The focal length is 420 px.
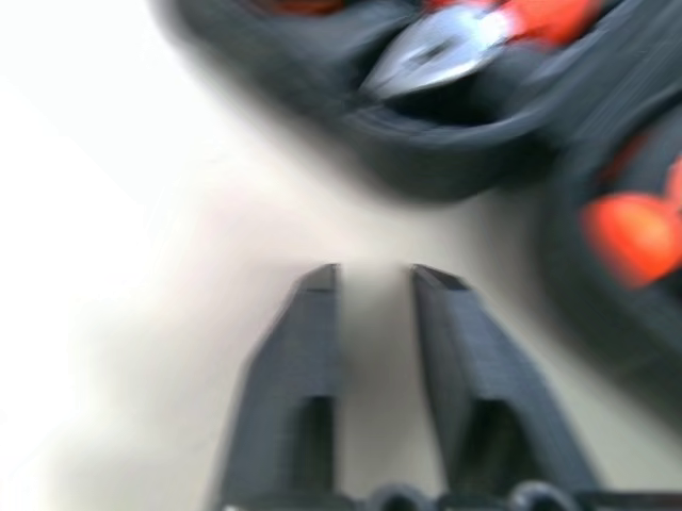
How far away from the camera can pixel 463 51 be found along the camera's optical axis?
102 mm

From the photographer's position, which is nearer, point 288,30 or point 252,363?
point 252,363

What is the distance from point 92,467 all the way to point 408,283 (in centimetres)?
7.9

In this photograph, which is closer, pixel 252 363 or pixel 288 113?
pixel 252 363

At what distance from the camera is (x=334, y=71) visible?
0.102 meters

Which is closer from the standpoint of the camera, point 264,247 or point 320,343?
point 320,343

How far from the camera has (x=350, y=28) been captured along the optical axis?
0.107m

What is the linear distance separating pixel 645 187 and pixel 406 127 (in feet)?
0.175

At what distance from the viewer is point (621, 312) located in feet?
0.275

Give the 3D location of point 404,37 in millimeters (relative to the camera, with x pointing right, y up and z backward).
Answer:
(16, 56, -106)

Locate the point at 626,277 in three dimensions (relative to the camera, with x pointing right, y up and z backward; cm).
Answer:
(5.7, -0.4, -8.4)

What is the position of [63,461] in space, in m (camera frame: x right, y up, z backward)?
(-0.057, -0.042, -0.086)

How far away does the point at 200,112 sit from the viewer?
0.126 metres

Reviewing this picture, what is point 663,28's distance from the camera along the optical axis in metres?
0.111

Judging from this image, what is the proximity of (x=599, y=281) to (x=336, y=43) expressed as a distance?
0.081m

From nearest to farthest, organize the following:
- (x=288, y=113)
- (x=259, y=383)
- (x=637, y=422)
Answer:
(x=259, y=383)
(x=637, y=422)
(x=288, y=113)

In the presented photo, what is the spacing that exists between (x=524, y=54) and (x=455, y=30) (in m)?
0.018

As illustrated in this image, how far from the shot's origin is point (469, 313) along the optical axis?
2.87 inches

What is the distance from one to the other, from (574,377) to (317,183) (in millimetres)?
78

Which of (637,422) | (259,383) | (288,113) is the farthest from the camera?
(288,113)

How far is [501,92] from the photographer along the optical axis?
10.2cm

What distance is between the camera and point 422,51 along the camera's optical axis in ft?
0.337

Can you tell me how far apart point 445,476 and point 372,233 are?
0.058 m
